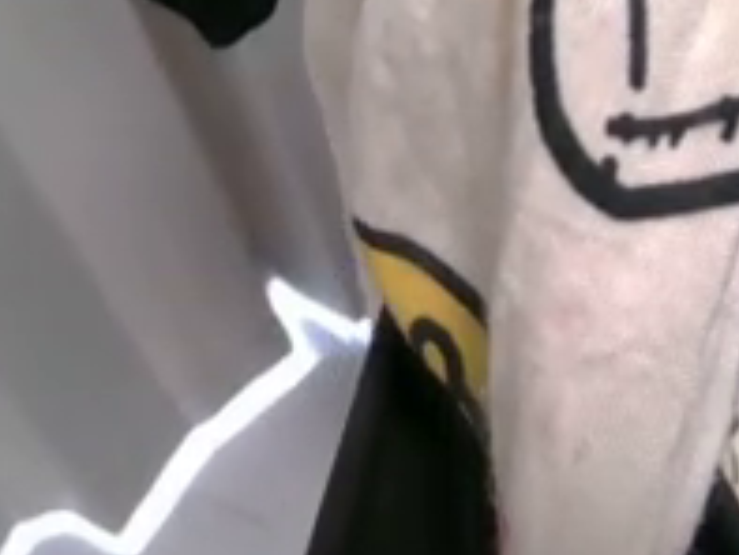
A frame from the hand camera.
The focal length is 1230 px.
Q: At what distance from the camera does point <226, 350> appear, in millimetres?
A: Approximately 1319 mm.
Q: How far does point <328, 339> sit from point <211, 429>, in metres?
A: Roughly 0.174 m in a straight line.
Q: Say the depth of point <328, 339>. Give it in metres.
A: Depth: 1.440 m.
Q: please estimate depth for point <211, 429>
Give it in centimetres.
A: It's 137.9 cm away.
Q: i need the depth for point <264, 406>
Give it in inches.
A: That's 55.8 in.
